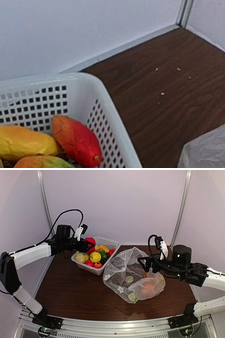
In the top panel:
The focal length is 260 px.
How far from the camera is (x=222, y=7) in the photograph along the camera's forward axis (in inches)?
29.19

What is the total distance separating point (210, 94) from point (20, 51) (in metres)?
0.422

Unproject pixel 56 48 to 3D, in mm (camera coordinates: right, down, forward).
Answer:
(-116, -76, 528)

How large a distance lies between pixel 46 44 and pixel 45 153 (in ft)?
0.802

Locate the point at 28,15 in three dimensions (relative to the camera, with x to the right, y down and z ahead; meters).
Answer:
(-0.147, -0.125, 0.434)

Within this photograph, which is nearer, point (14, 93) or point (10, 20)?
point (14, 93)

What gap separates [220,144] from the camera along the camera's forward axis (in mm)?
302

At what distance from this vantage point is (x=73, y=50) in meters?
0.568

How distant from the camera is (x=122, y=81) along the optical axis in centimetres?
55.8

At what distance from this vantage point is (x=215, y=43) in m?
0.807

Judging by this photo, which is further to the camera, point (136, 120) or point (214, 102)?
point (214, 102)

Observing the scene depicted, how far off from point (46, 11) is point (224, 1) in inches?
21.73

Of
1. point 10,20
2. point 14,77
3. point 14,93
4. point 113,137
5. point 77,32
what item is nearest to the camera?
point 113,137

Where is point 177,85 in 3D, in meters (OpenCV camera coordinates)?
(0.148, 0.002, 0.574)

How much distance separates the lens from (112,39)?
65.3 centimetres

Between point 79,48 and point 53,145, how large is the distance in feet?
0.940

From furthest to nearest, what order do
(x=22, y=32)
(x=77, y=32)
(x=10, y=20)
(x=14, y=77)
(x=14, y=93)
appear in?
(x=77, y=32)
(x=14, y=77)
(x=22, y=32)
(x=10, y=20)
(x=14, y=93)

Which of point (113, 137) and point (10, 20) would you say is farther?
point (10, 20)

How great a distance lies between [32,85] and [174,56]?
0.417m

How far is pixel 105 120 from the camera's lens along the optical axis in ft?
1.126

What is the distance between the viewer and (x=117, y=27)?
2.107 feet

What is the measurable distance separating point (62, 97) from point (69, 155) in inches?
3.95

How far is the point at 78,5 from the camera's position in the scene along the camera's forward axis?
1.672ft
